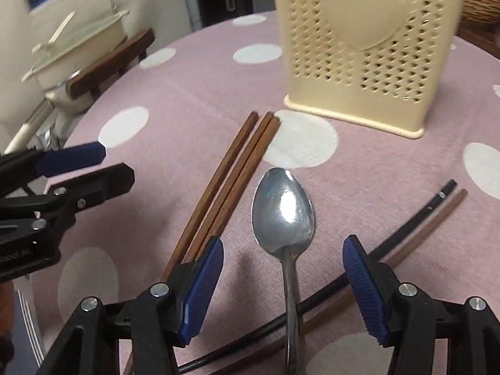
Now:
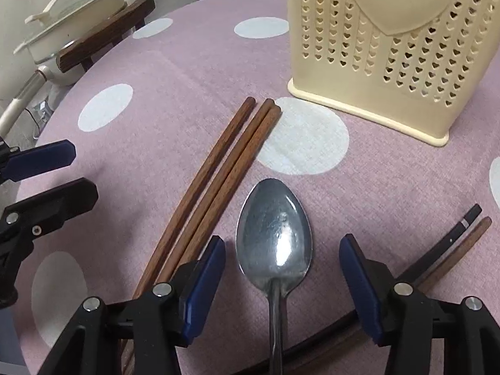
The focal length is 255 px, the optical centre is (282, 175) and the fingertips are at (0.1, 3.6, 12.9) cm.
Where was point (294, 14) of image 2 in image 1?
[285, 42]
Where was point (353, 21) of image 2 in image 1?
[332, 43]
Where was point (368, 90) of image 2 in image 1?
[350, 98]
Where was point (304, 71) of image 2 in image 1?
[296, 87]
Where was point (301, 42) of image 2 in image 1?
[292, 64]
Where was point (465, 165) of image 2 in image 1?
[440, 151]
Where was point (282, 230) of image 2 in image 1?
[288, 208]
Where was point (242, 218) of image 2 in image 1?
[255, 201]
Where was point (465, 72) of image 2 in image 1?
[425, 72]
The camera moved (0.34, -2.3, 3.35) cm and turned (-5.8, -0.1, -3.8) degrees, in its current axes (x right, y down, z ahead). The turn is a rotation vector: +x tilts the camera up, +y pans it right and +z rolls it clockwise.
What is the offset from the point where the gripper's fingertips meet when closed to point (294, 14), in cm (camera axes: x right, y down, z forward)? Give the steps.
In image 1: (285, 42)
Lens distortion: too large to triangulate
Depth by eye ≈ 13.6 cm
Right of the camera ≈ 0.8 cm
Down from the camera ≈ -10.0 cm
Offset = (right, down, depth) - fingertips = (0.8, -10.0, 13.6) - (0.1, 3.6, 12.9) = (0.7, -13.6, 0.7) cm
Between the fingers? no
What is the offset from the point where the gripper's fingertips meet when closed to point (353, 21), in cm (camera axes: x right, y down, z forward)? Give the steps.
In image 1: (332, 43)
Lens distortion: too large to triangulate
Depth by eye ≈ 12.3 cm
Right of the camera ≈ 4.1 cm
Down from the camera ≈ -8.9 cm
Offset = (right, down, depth) - fingertips = (4.1, -8.9, 12.3) - (0.1, 3.6, 12.9) = (4.0, -12.5, -0.6) cm
Between the fingers? no
